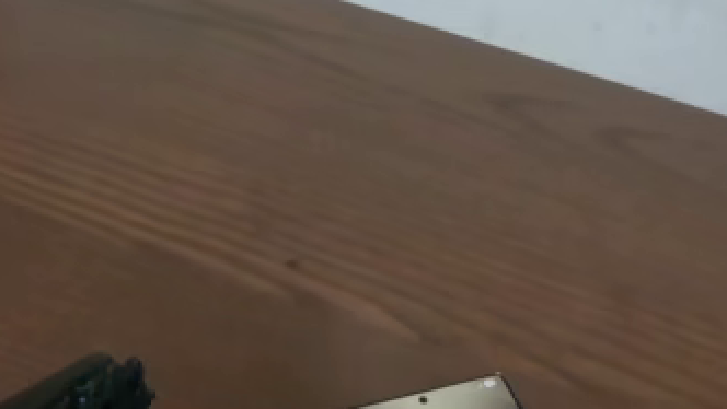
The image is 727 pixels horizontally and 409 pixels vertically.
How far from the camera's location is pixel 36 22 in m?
0.495

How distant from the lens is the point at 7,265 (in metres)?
0.325

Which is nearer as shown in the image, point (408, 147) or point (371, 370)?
point (371, 370)

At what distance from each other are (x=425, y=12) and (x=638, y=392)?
39.6 cm

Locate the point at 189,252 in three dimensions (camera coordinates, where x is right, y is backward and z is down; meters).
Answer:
(-0.080, -0.348, 0.022)

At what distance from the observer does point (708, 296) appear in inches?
15.03

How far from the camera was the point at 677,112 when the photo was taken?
0.559 metres

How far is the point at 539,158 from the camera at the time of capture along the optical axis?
467 mm

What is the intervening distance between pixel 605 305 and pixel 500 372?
0.081 m

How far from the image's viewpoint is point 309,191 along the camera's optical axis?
40.0 centimetres

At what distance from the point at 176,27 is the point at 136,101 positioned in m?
0.109

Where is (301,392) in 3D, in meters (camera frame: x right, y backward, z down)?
(-0.024, -0.296, 0.075)

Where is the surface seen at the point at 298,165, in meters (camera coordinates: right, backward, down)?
(-0.036, -0.419, -0.023)

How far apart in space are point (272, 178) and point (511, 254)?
13.8 cm

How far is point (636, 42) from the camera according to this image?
57.1 centimetres

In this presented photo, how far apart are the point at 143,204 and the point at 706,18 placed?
450 millimetres

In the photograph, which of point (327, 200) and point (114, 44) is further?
point (114, 44)

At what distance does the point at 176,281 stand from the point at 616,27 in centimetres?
41.9

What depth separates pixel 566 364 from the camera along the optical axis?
328 millimetres

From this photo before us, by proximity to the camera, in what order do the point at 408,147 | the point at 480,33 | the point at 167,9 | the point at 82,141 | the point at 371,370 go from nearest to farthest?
the point at 371,370 → the point at 82,141 → the point at 408,147 → the point at 167,9 → the point at 480,33

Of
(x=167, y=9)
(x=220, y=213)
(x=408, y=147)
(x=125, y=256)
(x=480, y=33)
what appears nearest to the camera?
(x=125, y=256)

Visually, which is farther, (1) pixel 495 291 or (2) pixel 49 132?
(2) pixel 49 132

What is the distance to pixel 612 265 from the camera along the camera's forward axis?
390 millimetres
